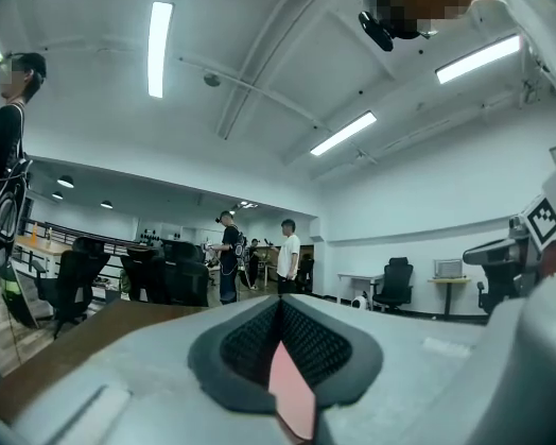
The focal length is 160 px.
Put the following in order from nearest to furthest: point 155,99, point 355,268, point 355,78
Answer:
1. point 355,78
2. point 155,99
3. point 355,268

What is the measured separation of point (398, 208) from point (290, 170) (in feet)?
7.972

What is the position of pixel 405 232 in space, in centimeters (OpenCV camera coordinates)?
(218.7, 18.9, 234.3)

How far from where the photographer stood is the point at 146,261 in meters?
1.219

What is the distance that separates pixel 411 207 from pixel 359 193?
1117mm

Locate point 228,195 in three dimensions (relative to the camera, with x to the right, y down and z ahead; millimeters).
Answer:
(-917, -489, 2864)

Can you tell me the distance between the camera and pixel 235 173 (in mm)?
2948

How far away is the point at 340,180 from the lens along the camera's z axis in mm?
3639

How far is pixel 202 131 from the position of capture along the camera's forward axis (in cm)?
263.4

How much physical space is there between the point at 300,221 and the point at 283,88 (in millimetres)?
3435

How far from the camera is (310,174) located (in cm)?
397.5

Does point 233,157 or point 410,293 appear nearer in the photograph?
point 410,293

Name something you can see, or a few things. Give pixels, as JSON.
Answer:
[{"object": "mat", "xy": [292, 395]}]

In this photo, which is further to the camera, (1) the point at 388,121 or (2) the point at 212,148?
(2) the point at 212,148

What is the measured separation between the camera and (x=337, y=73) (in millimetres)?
1572

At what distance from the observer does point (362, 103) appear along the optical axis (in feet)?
6.101

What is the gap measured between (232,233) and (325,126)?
84.51 inches

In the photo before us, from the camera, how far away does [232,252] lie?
88.11 inches
